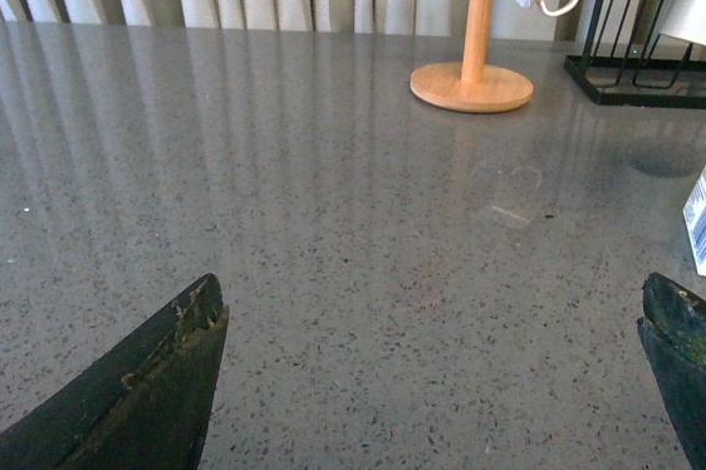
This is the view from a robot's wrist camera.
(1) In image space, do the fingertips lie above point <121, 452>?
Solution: Yes
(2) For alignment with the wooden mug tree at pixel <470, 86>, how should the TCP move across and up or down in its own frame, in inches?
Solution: Right by 3.3 inches; down by 4.2 inches
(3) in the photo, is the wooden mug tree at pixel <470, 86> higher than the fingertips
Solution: Yes
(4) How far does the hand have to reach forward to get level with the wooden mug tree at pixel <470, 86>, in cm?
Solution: 41.1 centimeters
